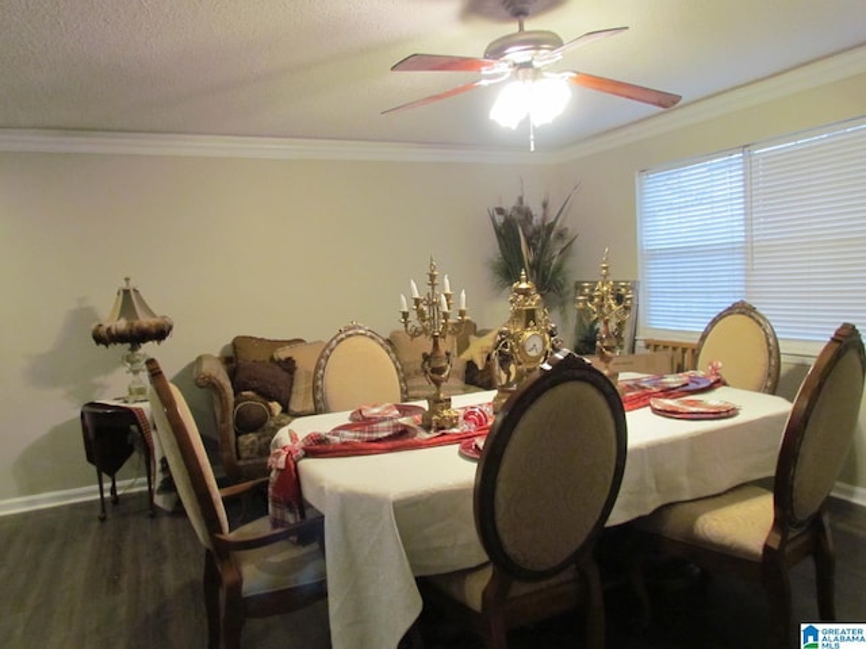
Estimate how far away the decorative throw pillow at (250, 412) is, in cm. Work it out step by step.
Endpoints: (248, 391), (248, 433)
Actual size: about 24.7 cm
Size in the image = 433 - 391 = 42 px
Focal length: about 600 px
Depth = focal length * actual size / size in the image = 600 * 24.7 / 42 = 352.9 cm
